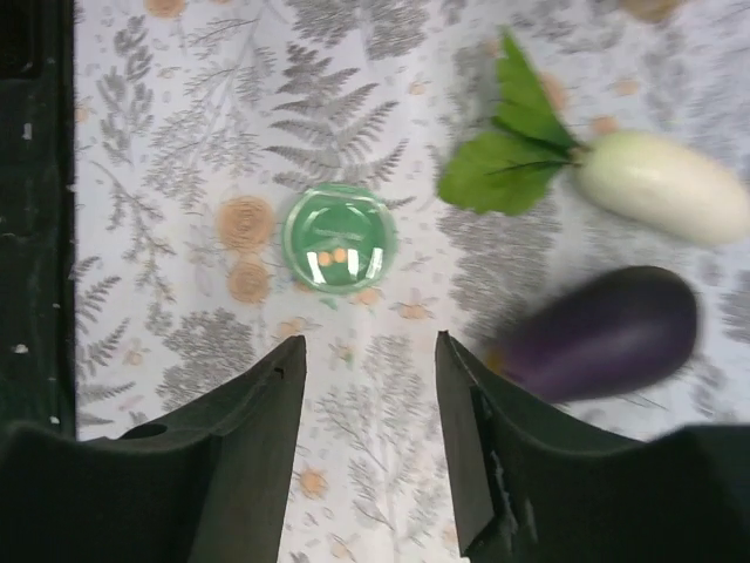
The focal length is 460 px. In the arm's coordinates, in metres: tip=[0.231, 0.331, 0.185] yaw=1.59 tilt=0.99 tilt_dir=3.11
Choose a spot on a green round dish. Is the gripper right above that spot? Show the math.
Green round dish: at (340, 229)
Where the gripper would land: (353, 342)
Error right in the picture ≈ -0.011 m
Error up in the picture ≈ 0.077 m
Picture right, in the arm's axes = (cos(yaw), sin(yaw)) = (cos(1.59), sin(1.59)) = (-0.019, 1.000)
Picture up, in the arm's axes = (-sin(yaw), cos(yaw)) = (-1.000, -0.019)
Move = error right × picture right + error up × picture up = -0.011 × (-0.019, 1.000) + 0.077 × (-1.000, -0.019) = (-0.077, -0.012) m
Goal = tip + move = (0.231, 0.331) + (-0.077, -0.012) = (0.154, 0.319) m
Length of the move = √((-0.077)² + (-0.012)²) = 0.078 m
Lined up (within 0.02 m)? 0.078 ≥ 0.02, so no
